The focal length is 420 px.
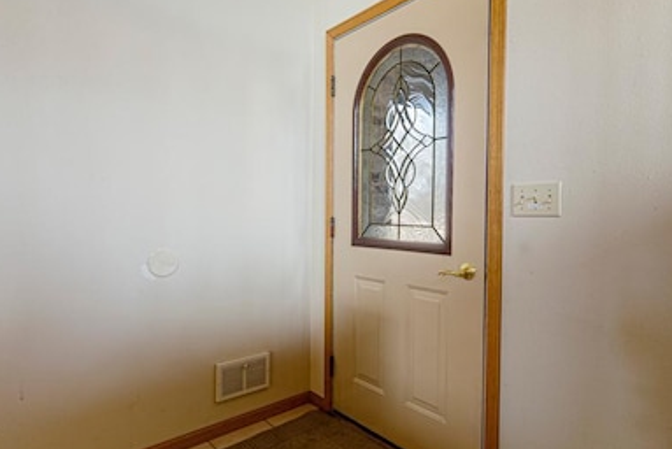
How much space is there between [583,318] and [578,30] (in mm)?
882

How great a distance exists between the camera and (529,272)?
1389mm

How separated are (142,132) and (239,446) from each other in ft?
4.79

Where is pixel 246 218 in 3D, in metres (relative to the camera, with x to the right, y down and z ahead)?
(-0.43, -0.03, 2.10)

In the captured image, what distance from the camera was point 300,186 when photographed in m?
2.29

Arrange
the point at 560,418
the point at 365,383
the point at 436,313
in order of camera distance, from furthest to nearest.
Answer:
1. the point at 365,383
2. the point at 436,313
3. the point at 560,418

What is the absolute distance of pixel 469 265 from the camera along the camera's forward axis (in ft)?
5.12

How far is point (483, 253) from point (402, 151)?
582 mm

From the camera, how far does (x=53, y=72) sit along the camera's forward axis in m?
1.60

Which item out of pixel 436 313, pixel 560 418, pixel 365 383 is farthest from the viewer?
pixel 365 383

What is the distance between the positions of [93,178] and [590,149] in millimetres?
1776

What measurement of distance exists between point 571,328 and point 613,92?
0.73 meters

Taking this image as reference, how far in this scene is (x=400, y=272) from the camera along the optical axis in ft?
6.07

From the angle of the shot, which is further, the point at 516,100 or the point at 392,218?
the point at 392,218

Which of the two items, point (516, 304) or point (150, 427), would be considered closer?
point (516, 304)

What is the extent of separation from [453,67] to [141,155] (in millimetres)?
1315

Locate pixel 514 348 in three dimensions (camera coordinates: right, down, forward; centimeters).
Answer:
(63, 43, 143)

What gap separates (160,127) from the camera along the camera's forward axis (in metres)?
1.83

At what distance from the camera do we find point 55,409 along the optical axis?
1.64 m

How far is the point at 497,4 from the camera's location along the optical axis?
4.73ft

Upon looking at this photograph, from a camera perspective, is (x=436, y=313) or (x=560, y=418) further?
(x=436, y=313)

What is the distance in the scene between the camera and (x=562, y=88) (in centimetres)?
129

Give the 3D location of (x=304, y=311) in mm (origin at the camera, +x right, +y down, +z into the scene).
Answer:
(-166, 483, 2344)
